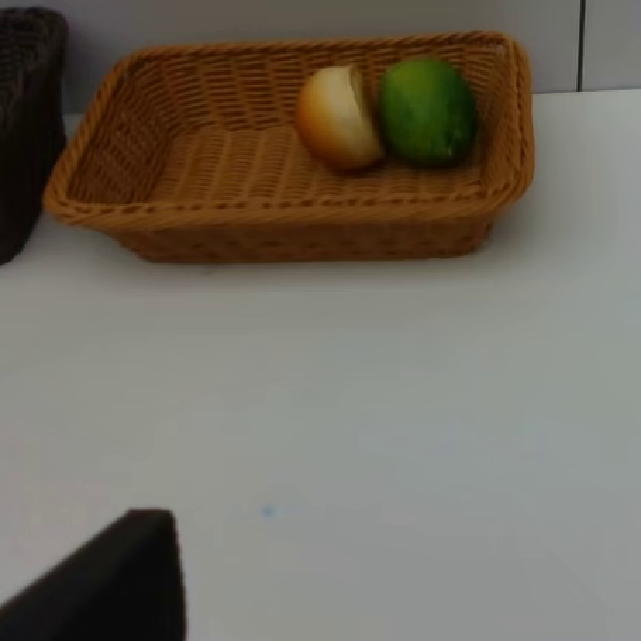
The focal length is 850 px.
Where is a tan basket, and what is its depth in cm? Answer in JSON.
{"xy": [186, 164], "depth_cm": 58.5}
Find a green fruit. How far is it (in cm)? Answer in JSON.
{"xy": [427, 103], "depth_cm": 52.2}
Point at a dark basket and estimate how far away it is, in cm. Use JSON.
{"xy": [30, 33], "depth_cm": 56.6}
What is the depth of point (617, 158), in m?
0.569
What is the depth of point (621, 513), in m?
0.386
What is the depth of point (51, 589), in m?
0.094
